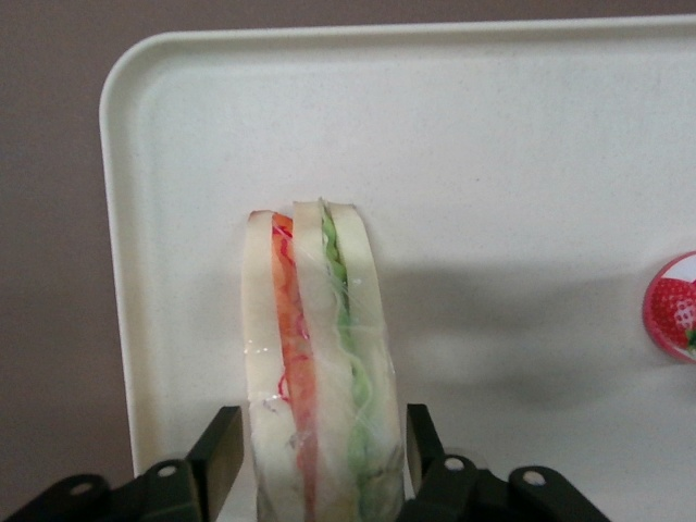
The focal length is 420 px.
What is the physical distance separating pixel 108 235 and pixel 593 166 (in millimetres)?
216

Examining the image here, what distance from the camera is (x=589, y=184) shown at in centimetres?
18.0

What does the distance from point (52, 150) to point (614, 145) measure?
24.4 cm

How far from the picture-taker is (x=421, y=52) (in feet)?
0.572

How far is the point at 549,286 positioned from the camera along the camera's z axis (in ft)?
0.612

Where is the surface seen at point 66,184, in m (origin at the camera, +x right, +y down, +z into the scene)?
(-0.127, -0.037, 0.187)

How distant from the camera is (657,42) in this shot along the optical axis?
0.172 m

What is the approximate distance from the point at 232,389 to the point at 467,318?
0.113 metres

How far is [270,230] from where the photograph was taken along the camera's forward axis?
0.161 meters

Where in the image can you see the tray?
(523, 141)

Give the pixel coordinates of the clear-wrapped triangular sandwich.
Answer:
(320, 370)

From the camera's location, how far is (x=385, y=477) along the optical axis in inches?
4.97

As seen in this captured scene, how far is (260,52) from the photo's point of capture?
174 mm

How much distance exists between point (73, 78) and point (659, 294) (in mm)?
270

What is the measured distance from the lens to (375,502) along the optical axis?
125mm

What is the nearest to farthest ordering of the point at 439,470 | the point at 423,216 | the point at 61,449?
the point at 439,470
the point at 423,216
the point at 61,449

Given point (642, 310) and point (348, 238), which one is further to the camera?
point (642, 310)

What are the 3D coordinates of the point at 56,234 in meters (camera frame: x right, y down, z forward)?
(-0.134, -0.015, 0.191)

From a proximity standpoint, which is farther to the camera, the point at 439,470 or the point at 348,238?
the point at 348,238
